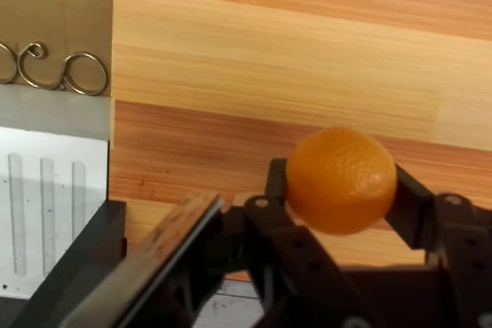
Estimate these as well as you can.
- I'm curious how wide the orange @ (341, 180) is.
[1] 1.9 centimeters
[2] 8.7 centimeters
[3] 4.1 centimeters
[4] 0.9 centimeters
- 3
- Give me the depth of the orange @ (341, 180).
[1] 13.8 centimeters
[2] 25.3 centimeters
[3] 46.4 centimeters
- 1
